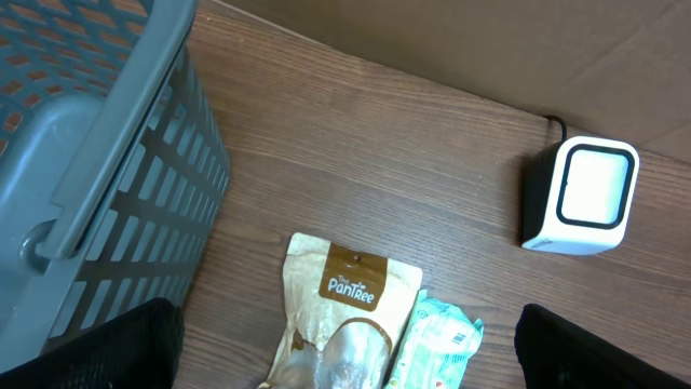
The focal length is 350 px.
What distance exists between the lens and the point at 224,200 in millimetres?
412

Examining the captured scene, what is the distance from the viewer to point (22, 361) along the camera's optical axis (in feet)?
0.461

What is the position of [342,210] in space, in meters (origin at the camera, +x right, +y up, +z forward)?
(-0.005, -0.017, 0.418)

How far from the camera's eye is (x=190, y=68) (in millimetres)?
220

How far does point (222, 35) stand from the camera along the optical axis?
459mm

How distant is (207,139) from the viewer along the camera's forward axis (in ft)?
0.947

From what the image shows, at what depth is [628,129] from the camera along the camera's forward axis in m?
0.433

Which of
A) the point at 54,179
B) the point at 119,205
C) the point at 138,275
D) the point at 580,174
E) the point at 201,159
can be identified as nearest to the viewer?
the point at 119,205

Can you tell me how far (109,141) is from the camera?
148mm

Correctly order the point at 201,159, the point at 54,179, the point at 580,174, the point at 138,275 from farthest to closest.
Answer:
the point at 54,179
the point at 580,174
the point at 201,159
the point at 138,275

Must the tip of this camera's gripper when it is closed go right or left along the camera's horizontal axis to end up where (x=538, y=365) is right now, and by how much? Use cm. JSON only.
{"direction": "right", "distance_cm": 4.8}

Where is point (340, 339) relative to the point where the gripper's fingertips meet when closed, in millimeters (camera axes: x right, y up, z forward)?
(-5, -111, 257)

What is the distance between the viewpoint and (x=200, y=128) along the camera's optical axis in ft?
0.867

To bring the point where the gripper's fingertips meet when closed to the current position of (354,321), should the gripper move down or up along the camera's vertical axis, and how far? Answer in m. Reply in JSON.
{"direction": "down", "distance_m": 0.096}

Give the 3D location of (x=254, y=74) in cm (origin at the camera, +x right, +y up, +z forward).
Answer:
(-11.9, 15.6, 45.0)

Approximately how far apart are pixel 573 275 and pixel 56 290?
1.584ft

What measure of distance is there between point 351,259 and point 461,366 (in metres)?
0.162

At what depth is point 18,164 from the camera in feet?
1.268

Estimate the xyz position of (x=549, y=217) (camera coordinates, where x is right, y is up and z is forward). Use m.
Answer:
(0.211, -0.023, 0.363)

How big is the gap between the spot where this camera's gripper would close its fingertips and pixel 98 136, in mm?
132

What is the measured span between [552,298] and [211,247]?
0.402 metres

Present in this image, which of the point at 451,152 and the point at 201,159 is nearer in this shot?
the point at 201,159

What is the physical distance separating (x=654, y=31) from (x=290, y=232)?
0.400m

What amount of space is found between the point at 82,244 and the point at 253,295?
0.257 metres

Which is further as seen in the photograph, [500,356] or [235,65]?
[235,65]

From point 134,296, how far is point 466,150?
383 millimetres

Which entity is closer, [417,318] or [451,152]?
[417,318]
